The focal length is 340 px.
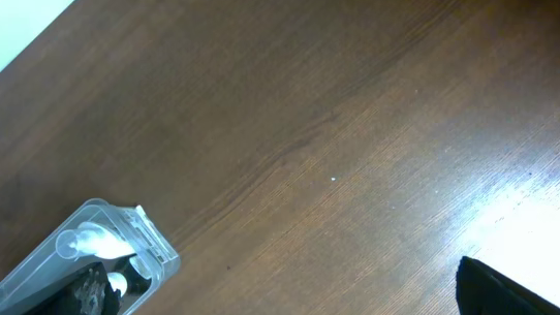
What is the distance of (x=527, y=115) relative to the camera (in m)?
0.44

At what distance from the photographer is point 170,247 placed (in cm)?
46.8

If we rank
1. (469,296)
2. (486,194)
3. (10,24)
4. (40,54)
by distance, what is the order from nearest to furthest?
(469,296)
(486,194)
(10,24)
(40,54)

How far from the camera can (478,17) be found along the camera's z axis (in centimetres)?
45.9

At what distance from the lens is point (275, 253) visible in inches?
17.92

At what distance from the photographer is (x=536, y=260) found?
0.42m

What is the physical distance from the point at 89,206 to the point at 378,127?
37.7 cm

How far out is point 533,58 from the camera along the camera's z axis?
44.7 centimetres

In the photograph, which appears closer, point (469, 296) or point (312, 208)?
point (469, 296)

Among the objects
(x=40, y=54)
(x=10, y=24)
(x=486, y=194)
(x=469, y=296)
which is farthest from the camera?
(x=40, y=54)

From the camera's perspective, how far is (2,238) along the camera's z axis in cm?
49.7

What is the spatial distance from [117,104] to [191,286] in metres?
0.29

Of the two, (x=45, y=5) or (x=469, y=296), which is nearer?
(x=469, y=296)

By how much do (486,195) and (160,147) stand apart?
0.45 meters

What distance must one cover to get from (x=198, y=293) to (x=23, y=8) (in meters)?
0.49

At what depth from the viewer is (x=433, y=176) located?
0.45 m

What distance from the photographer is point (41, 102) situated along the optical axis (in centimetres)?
51.2

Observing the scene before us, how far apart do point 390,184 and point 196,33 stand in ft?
1.16

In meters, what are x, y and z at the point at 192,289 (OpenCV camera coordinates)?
(-0.122, 0.184, 0.461)

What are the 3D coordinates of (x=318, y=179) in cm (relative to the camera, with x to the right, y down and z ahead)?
(5.2, 3.0, 45.9)

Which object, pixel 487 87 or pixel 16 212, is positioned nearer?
pixel 487 87

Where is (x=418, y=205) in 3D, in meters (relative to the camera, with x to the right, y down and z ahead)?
(0.182, 0.062, 0.444)

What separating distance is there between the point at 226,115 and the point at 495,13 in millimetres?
391
